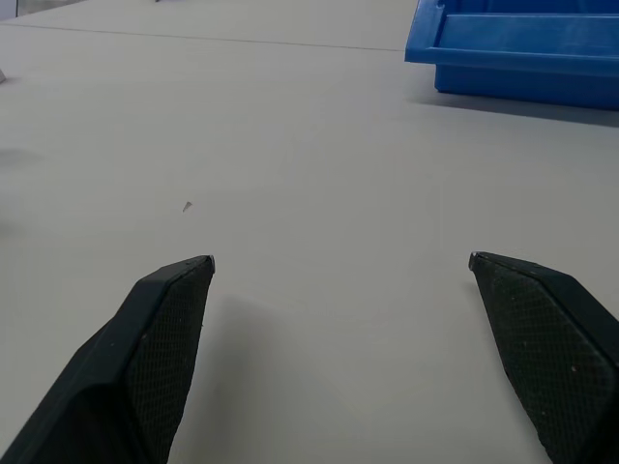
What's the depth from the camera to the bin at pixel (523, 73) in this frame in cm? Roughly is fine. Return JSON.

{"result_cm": 19}

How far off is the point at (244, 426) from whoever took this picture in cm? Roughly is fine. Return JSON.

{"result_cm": 9}

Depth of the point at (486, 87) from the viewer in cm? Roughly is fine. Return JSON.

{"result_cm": 21}

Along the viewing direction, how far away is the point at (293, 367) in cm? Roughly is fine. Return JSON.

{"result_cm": 10}

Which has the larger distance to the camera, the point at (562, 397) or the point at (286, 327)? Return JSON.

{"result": "point at (286, 327)"}

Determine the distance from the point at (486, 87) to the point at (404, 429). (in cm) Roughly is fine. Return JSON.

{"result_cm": 19}

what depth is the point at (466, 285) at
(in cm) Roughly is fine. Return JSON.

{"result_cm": 11}

